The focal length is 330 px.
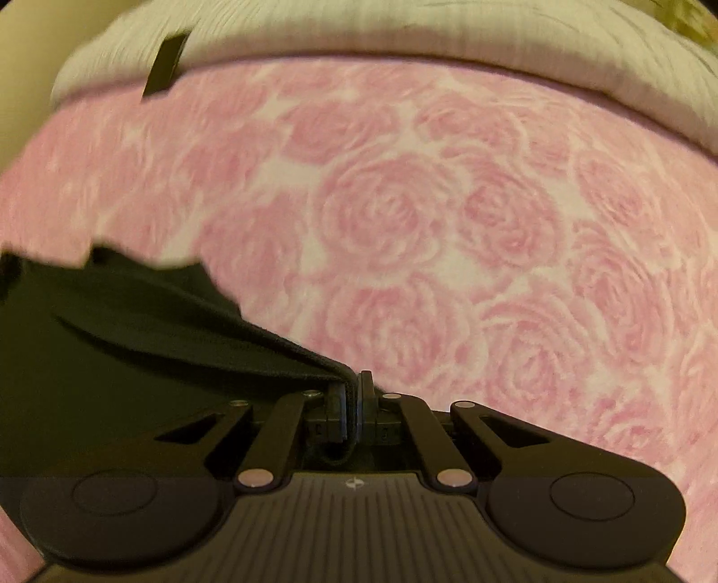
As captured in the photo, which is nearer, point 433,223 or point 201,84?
point 433,223

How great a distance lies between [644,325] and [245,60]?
684 mm

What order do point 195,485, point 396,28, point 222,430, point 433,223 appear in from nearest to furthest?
point 195,485
point 222,430
point 433,223
point 396,28

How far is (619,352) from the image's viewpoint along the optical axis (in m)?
0.21

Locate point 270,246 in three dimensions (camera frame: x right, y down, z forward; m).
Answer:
(-0.074, -0.052, 0.274)

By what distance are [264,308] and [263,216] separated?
0.300 feet

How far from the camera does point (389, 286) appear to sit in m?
0.25

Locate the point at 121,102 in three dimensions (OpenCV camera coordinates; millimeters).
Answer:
(-501, -435, 477)

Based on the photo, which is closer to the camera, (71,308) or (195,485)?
(195,485)

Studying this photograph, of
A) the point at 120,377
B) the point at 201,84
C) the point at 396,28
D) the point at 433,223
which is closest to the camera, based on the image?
the point at 120,377

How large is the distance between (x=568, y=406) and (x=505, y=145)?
266 millimetres

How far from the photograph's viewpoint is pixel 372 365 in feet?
0.74

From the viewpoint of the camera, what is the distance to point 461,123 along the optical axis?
323mm

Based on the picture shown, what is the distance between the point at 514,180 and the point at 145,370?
35.7 centimetres

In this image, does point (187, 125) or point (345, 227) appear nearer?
point (345, 227)

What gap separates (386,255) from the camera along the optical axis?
260 millimetres

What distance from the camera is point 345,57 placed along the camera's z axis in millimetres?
417

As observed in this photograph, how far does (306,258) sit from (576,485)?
24.4cm

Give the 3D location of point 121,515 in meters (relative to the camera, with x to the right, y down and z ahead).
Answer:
(-0.041, 0.036, 0.039)

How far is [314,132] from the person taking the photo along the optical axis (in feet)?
1.09

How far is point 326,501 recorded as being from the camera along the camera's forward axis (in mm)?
52

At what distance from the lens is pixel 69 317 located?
0.22 meters

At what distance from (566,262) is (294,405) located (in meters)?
0.25
